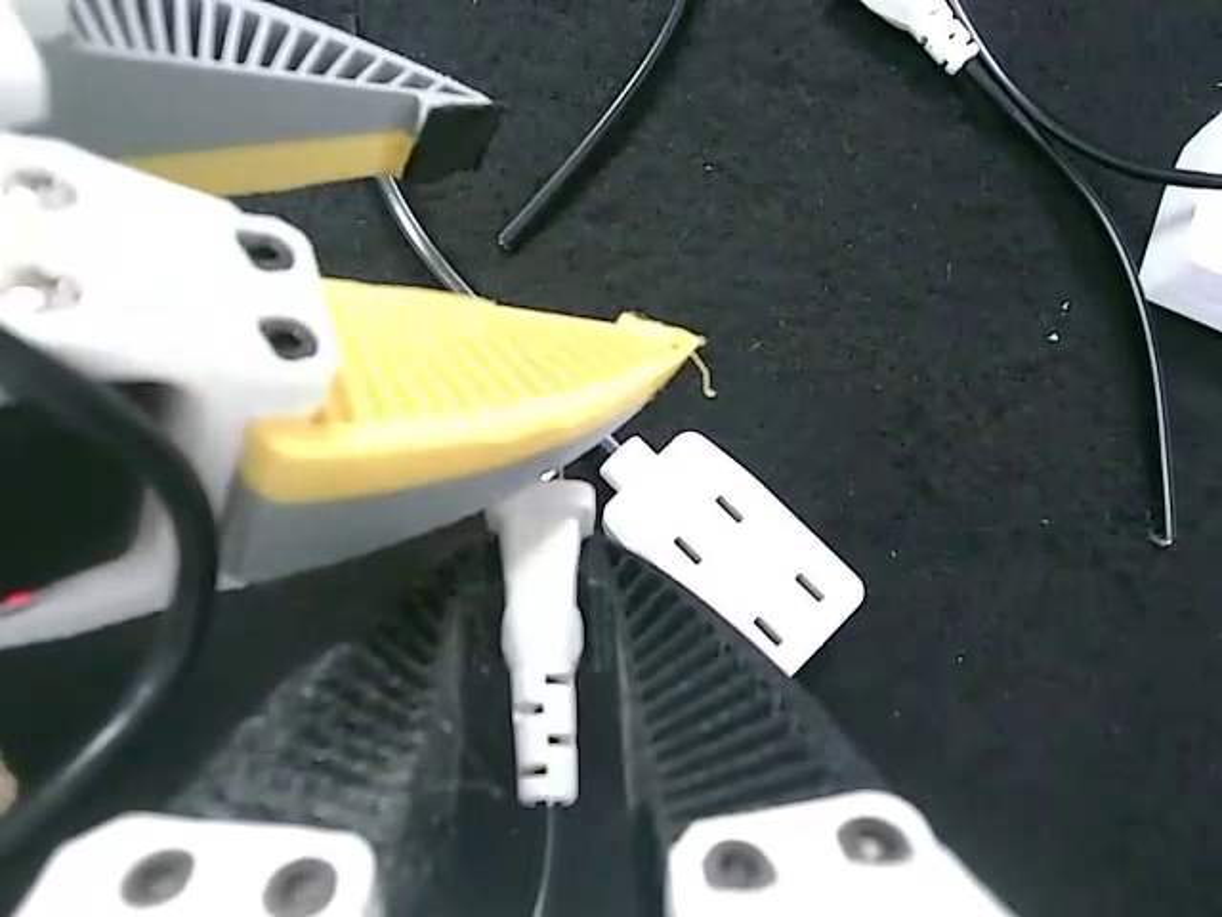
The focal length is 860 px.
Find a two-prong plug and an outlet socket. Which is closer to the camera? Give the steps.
Two-prong plug: at (539, 652), depth ≈ 11.4 cm
Outlet socket: at (736, 545), depth ≈ 17.1 cm
Compare the depths: 11.4 < 17.1
Closer: two-prong plug
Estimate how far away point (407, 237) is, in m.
0.20
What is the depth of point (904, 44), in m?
0.22
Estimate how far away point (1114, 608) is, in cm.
19.0
